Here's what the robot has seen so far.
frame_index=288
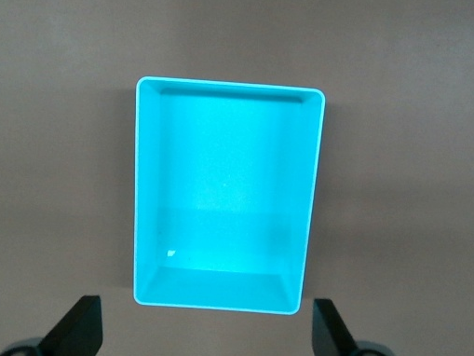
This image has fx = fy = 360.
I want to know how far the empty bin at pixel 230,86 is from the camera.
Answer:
47.6 centimetres
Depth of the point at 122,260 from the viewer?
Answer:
61.4 centimetres
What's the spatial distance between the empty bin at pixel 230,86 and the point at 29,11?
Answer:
33.1 centimetres
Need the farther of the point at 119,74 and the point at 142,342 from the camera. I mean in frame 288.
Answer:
the point at 142,342
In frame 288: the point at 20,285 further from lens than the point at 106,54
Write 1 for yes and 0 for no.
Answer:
1
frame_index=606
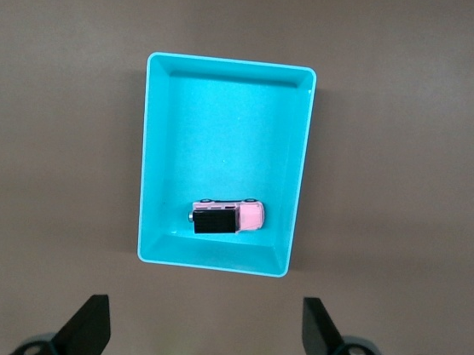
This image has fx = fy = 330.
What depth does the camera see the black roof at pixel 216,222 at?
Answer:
55.8 centimetres
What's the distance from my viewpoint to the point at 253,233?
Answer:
61.3 centimetres
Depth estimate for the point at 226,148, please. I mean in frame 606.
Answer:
58.7 centimetres
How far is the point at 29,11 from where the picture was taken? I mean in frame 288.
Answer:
52.8 centimetres
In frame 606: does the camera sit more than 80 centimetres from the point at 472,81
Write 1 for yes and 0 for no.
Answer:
0
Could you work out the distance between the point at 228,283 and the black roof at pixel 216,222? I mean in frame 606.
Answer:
15.1 centimetres
